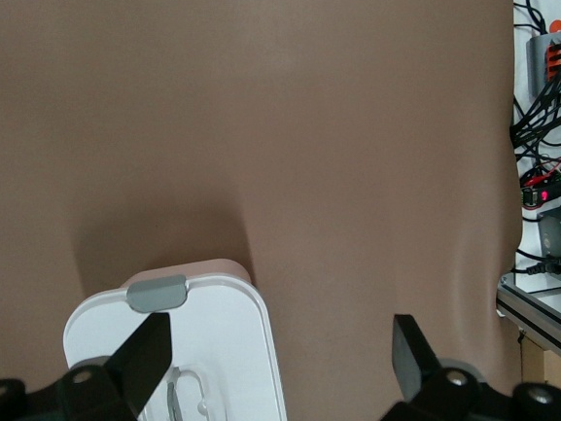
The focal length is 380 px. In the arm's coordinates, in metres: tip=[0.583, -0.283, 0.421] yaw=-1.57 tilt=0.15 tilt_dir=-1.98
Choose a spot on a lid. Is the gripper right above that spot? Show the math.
Lid: at (221, 377)
Spot straight below the gripper: (259, 192)
Error right in the picture: about -0.058 m
Error up in the picture: about -0.206 m
Picture right, in the arm's axes = (cos(yaw), sin(yaw)) = (cos(-1.57), sin(-1.57)) = (0.001, -1.000)
Picture up, in the arm's axes = (-sin(yaw), cos(yaw)) = (1.000, 0.001)
Move = error right * picture right + error up * picture up = -0.058 * (0.001, -1.000) + (-0.206) * (1.000, 0.001) = (-0.206, 0.058) m
New position = tip + move = (0.583, -0.283) + (-0.206, 0.058) = (0.377, -0.225) m
Length of the move = sqrt((-0.206)^2 + 0.058^2) = 0.214 m
Lined up (within 0.02 m)? 0.214 >= 0.02, so no
